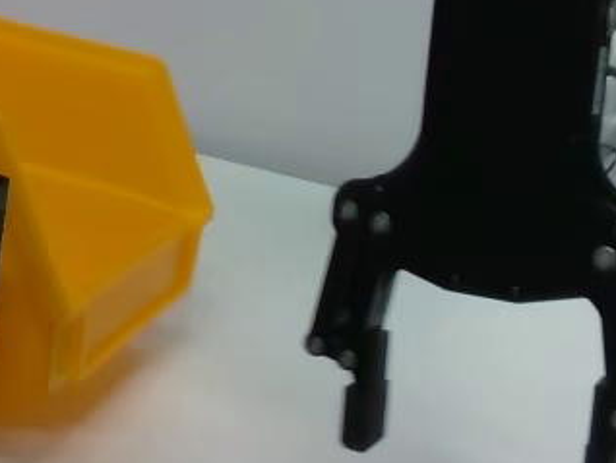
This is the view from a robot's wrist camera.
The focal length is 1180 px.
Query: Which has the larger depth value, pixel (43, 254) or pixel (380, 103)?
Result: Pixel (380, 103)
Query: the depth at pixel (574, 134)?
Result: 0.309 m
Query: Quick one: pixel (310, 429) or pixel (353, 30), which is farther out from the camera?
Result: Pixel (353, 30)
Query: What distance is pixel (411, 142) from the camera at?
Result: 0.829 m
